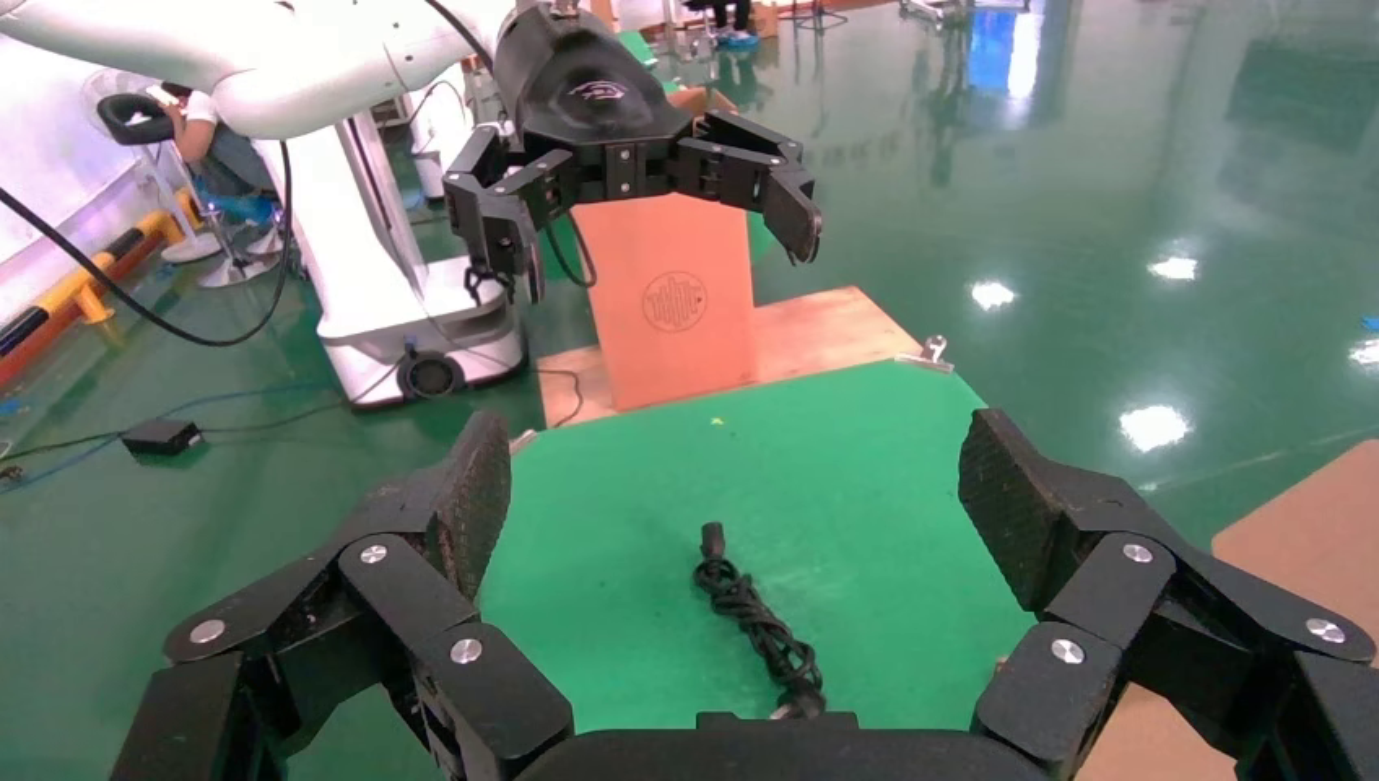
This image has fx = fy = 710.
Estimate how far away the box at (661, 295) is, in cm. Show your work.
Actual size ≈ 18.6 cm
Edges: (593, 309), (749, 278)
Apparent size = √((749 - 593)² + (309 - 278)²) = 159 px
Depth = focal length × actual size / apparent size = 710 × 18.6 / 159 = 83.1 cm
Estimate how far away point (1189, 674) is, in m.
0.095
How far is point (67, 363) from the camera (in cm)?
110.7
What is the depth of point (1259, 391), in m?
0.811
